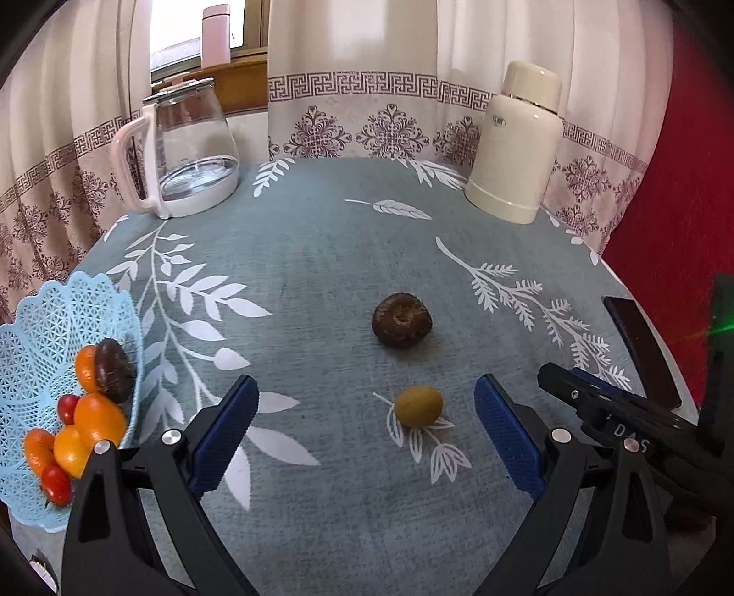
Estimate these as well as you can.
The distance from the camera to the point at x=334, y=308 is 230 millimeters.
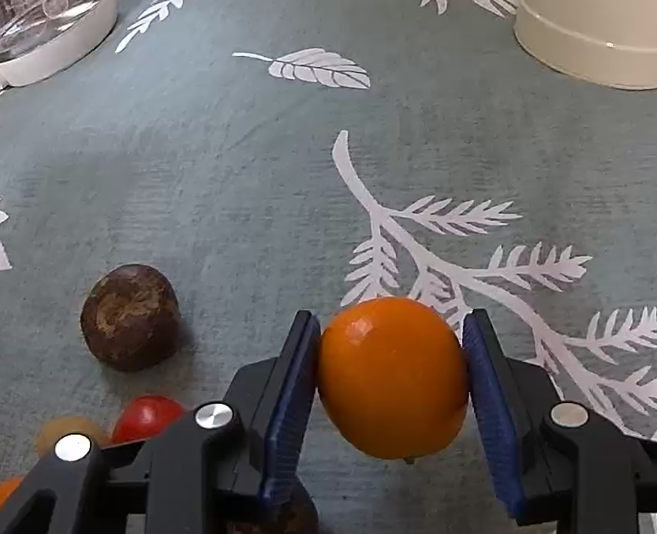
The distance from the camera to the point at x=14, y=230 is 237 millimeters.
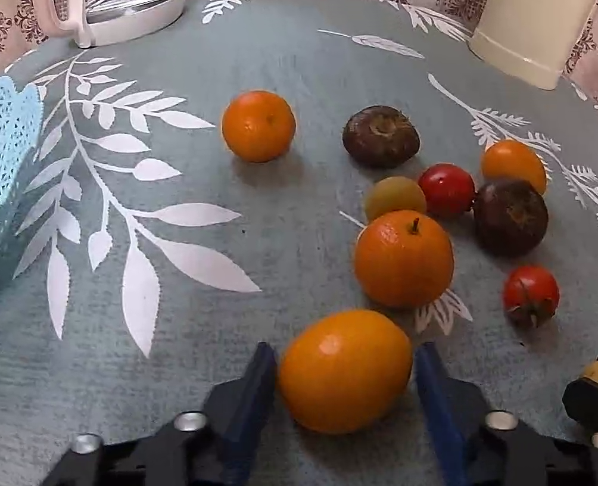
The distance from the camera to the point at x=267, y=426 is 112 millimeters.
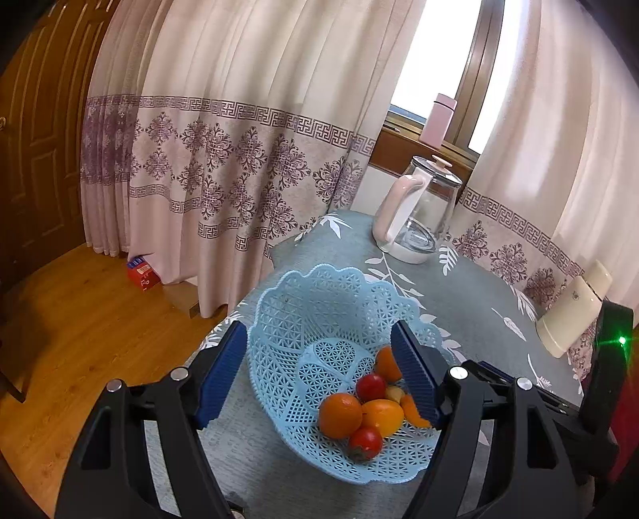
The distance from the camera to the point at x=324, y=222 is 499 millimeters.
